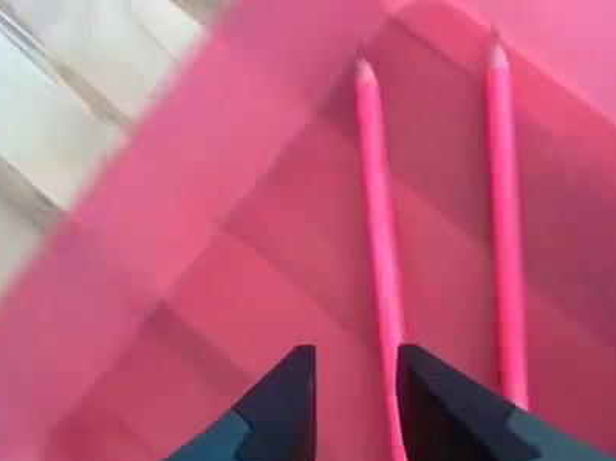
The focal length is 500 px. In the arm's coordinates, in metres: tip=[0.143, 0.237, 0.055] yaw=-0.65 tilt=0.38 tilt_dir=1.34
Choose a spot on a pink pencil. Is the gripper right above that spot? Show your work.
Pink pencil: at (381, 265)
Going straight down, the gripper lands at: (377, 330)
Offset right in the picture: about 0.002 m
Offset up in the picture: about 0.023 m
Picture right, in the arm's axes = (cos(yaw), sin(yaw)) = (cos(-0.65), sin(-0.65)) = (0.796, -0.605)
Picture up, in the arm's axes = (-sin(yaw), cos(yaw)) = (0.605, 0.796)
Move = offset right * picture right + offset up * picture up = 0.002 * (0.796, -0.605) + 0.023 * (0.605, 0.796) = (0.016, 0.017) m
Goal = tip + move = (0.143, 0.237) + (0.016, 0.017) = (0.159, 0.254) m
Distance to move = sqrt(0.016^2 + 0.017^2) = 0.023 m
Lined up (within 0.02 m)? 0.023 >= 0.02, so no
